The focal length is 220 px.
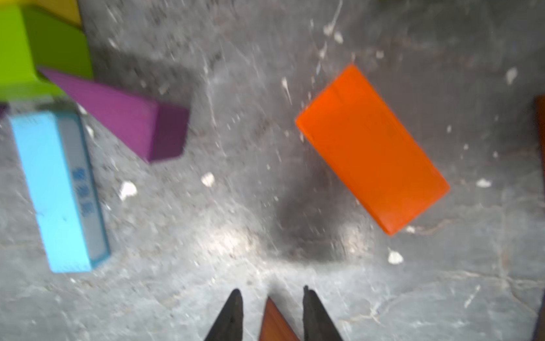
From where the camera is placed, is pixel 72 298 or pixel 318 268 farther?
pixel 72 298

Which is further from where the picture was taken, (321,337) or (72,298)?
(72,298)

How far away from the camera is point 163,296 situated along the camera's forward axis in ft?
0.475

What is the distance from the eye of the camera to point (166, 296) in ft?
0.474

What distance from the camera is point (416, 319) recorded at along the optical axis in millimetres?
124

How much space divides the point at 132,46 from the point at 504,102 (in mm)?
191

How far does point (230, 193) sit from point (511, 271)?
0.158 metres

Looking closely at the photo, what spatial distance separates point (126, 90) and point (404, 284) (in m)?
0.190

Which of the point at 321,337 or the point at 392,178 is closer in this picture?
the point at 321,337

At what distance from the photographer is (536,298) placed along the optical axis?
4.48 inches

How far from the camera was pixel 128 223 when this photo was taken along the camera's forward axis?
14.0 cm

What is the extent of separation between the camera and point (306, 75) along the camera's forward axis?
114 millimetres

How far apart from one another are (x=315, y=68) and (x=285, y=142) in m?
0.038

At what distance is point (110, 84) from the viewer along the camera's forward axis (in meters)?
0.128

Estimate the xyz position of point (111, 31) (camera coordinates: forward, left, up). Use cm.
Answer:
(12.4, 8.9, 7.2)

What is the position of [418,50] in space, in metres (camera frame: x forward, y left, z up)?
(0.102, -0.069, 0.053)

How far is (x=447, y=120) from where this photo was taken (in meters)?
0.106
